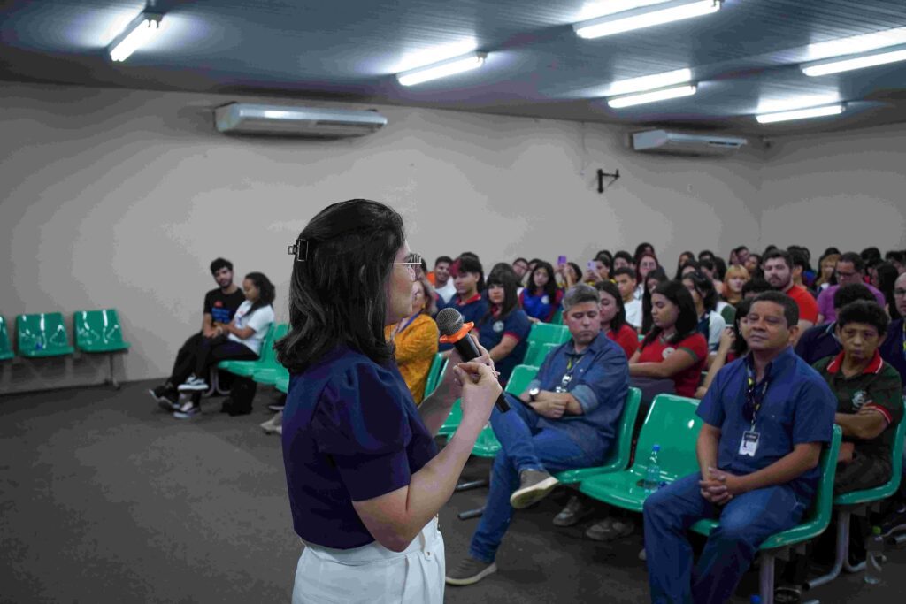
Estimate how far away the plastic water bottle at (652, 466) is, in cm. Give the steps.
Edges: (653, 445), (649, 494)
Physical size ~ 21.4 cm
Size in the image = sqrt((653 - 649)**2 + (494 - 445)**2) = 49 px
Focal length ~ 790 px
Distance from the camera = focal length * physical size / size in the image = 790 * 21.4 / 49 = 345.0 cm
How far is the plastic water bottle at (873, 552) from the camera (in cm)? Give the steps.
Edges: (877, 527), (874, 584)
Physical size ~ 24.1 cm
Size in the image = sqrt((877 - 874)**2 + (584 - 527)**2) = 57 px
Distance from the camera = focal length * physical size / size in the image = 790 * 24.1 / 57 = 334.0 cm
